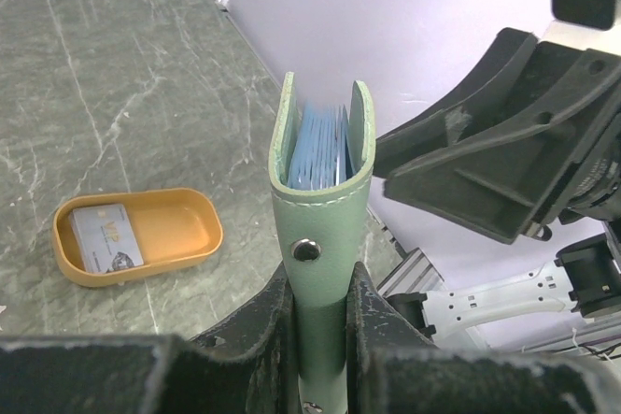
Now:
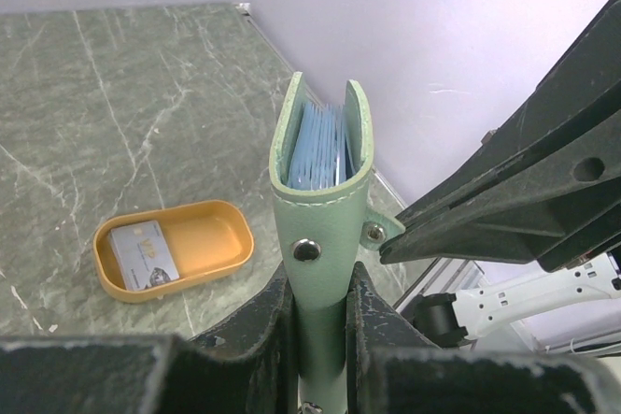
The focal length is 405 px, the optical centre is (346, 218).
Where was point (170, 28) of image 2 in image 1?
[146, 14]
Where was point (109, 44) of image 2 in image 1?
[81, 22]
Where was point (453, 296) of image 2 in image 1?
[424, 296]
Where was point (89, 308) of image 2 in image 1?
[42, 290]
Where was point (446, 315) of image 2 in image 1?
[414, 313]
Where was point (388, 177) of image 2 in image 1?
hidden
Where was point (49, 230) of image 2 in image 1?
[2, 205]
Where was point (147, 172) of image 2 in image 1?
[114, 155]
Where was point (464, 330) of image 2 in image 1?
[433, 328]
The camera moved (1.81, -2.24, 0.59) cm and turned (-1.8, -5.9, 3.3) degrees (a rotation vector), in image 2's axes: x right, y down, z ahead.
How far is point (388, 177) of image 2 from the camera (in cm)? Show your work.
Same point in image 1: hidden, so can't triangulate
Depth ≈ 89.6 cm
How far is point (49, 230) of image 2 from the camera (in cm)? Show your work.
Same point in image 1: (2, 205)
Lens distortion: small
Without the rotation = (2, 205) rotated by (1.8, 5.9, -3.3) degrees = (68, 211)
Parallax in x = 68 - 49 = 19 px
Pixels from centre = 68 - 346 = -278 px
Depth = (focal length · move right - pixels from centre · move ahead) / parallax = (405 · 1.81 - (-278) · 0.59) / 19 = (733.05 - (-164.02)) / 19 = 897.07 / 19 = 47.2 cm
